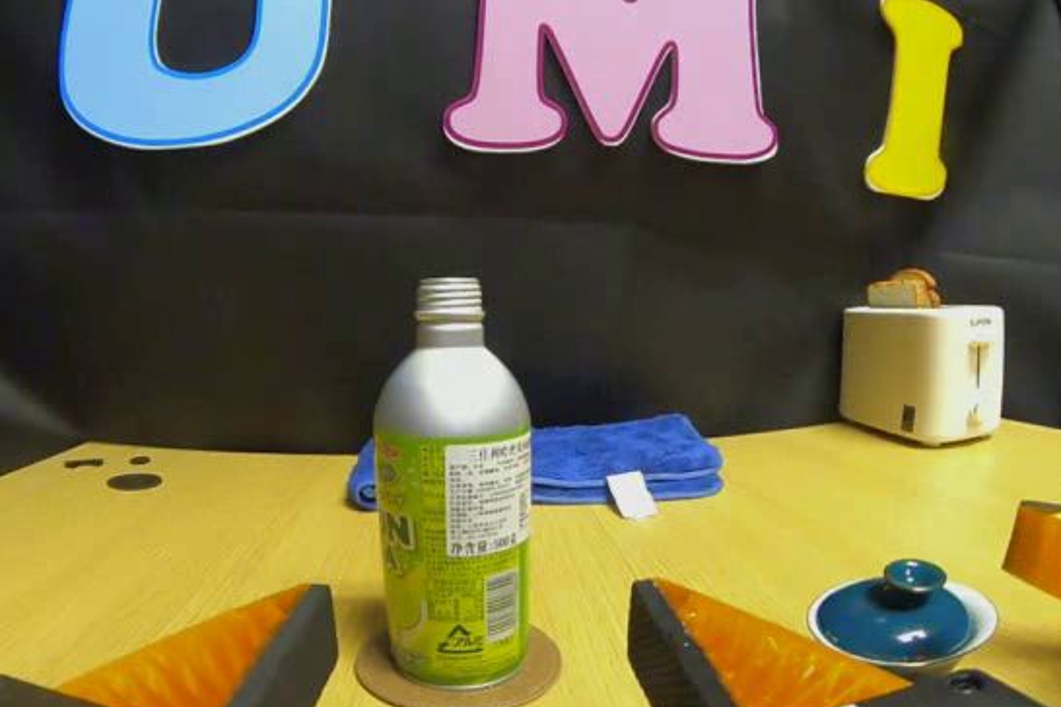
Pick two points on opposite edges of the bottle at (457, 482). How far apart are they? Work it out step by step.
Physical size ≈ 6.0 cm
Opposite edges: (377, 482), (531, 482)
Apparent size = 531 − 377 = 154 px
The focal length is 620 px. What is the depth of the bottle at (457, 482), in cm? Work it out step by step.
Depth = focal length × physical size ÷ apparent size = 620 × 6.0 ÷ 154 = 24.2 cm
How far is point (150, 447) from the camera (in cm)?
60.5
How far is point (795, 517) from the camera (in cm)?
41.5
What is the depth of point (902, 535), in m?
0.344
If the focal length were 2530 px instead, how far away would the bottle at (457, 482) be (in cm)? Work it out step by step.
Depth = focal length × physical size ÷ apparent size = 2530 × 6.0 ÷ 154 = 98.6 cm
